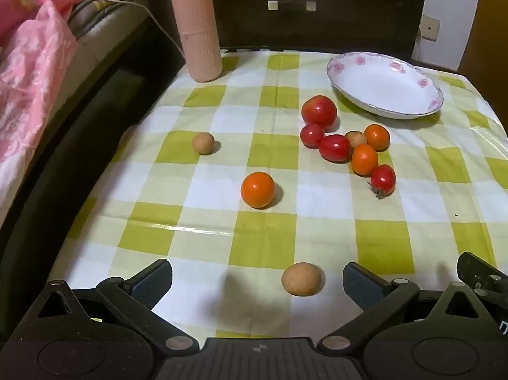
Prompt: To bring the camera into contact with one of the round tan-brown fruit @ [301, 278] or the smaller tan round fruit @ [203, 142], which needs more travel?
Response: The smaller tan round fruit

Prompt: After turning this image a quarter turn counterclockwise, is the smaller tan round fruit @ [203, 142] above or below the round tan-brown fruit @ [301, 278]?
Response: Below

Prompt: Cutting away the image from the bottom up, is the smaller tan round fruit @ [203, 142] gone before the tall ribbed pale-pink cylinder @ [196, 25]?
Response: Yes

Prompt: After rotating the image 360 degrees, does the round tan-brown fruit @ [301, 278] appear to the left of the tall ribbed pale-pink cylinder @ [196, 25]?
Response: No

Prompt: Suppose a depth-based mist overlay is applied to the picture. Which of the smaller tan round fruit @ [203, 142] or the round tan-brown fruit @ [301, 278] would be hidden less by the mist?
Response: The round tan-brown fruit

